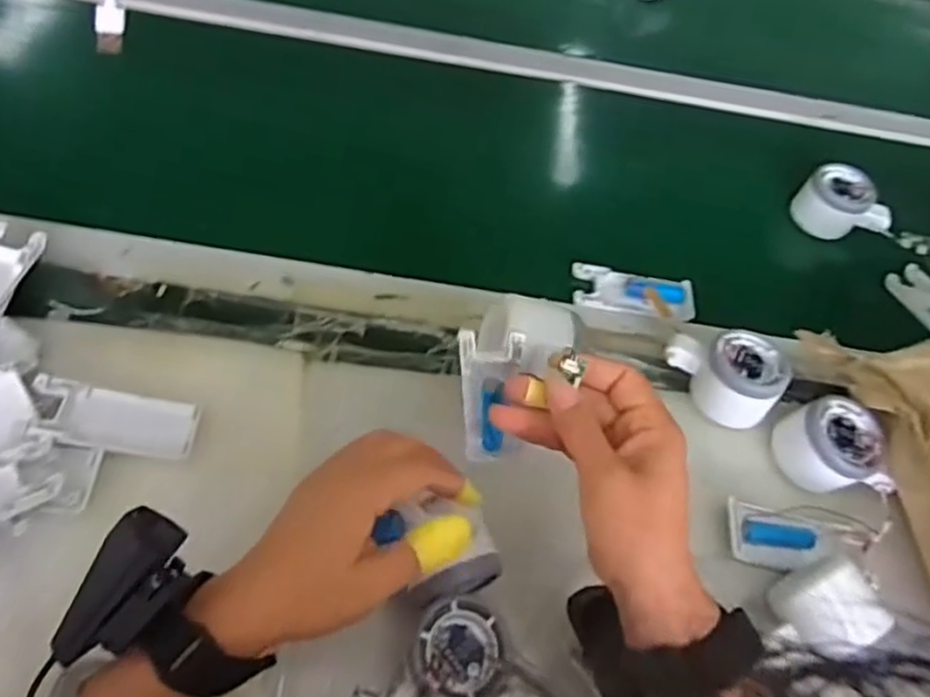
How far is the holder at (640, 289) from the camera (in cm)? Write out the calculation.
Endpoints: (575, 285), (694, 300)
Physical size ≈ 10.4 cm
Size in pixels = √((694 - 575)² + (300 - 285)²) = 120 px
Focal length ≈ 690 px
Distance = focal length × physical size / size in pixels = 690 × 10.4 / 120 = 59.8 cm
